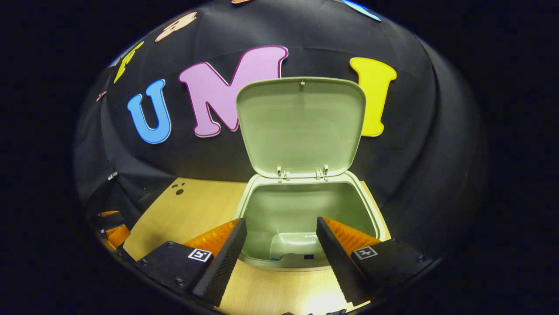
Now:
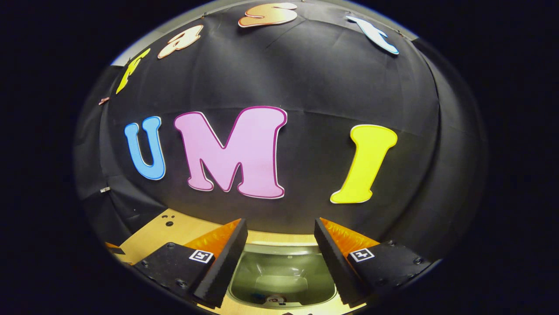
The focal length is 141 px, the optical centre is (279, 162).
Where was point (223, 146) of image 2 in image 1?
[229, 83]
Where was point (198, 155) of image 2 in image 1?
[204, 98]
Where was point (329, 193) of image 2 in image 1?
hidden
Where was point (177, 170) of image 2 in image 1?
[183, 122]
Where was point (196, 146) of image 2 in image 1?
[202, 91]
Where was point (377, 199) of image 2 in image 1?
[389, 139]
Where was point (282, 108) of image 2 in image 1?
[283, 46]
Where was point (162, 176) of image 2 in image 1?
[168, 135]
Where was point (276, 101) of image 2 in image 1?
[275, 43]
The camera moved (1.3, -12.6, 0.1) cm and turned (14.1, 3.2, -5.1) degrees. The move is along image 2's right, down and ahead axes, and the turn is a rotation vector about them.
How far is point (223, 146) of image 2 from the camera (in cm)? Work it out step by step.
In image 1: (229, 83)
Lens distortion: too large to triangulate
Depth by eye ~ 37.2 cm
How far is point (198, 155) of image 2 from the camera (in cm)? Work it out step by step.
In image 1: (204, 98)
Lens distortion: too large to triangulate
Depth by eye ~ 39.0 cm
